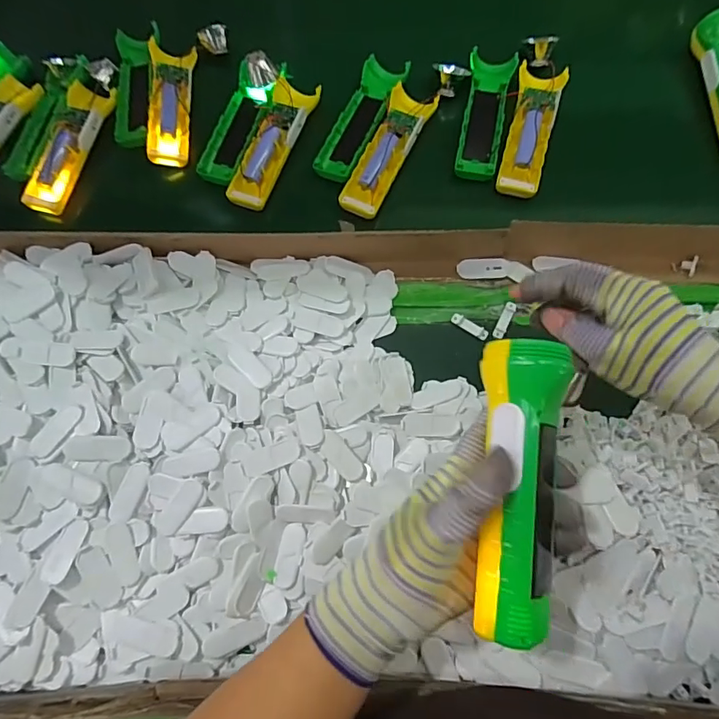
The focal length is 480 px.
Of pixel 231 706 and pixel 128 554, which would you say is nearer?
pixel 231 706

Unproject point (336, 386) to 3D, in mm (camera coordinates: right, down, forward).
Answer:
(-20, 23, 423)

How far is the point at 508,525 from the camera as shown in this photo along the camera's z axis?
0.844 ft

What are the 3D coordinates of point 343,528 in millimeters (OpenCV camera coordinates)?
(-12, 134, 382)

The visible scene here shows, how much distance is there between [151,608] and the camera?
37.1 cm

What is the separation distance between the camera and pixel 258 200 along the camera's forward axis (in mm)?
516

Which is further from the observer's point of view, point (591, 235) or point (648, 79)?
point (648, 79)

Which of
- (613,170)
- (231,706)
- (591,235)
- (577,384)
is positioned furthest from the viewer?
(613,170)

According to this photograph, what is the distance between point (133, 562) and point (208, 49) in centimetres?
57.4

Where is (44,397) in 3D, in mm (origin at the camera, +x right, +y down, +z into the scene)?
(-262, 32, 401)

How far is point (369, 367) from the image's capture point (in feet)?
1.427

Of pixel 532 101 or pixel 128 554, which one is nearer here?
pixel 128 554

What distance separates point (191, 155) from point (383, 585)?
505 mm

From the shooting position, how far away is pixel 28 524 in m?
0.372

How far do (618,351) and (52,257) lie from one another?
1.589 feet

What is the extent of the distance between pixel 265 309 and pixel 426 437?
188mm

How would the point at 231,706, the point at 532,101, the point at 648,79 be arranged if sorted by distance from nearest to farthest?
the point at 231,706 → the point at 532,101 → the point at 648,79

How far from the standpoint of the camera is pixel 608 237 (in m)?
0.455

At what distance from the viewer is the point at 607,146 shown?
0.906 m

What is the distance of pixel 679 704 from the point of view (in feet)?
1.102

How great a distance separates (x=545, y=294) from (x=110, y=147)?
0.513 m

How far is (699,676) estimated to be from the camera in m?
0.353

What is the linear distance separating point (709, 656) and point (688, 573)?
5.7 centimetres
